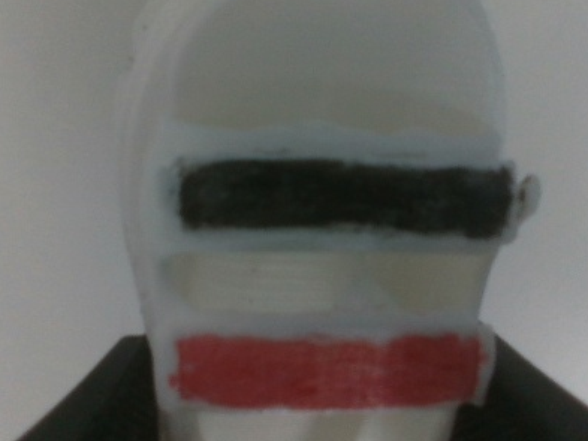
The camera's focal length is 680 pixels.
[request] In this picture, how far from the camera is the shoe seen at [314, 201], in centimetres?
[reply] about 8.2 centimetres
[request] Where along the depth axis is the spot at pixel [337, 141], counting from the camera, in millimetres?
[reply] about 83 millimetres
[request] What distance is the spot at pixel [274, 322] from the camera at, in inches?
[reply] about 3.3 inches
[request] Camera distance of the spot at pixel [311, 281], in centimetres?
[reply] about 8.4 centimetres
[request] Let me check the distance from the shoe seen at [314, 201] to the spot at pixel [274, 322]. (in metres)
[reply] about 0.016 metres
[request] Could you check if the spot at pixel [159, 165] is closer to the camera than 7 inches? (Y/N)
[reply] Y
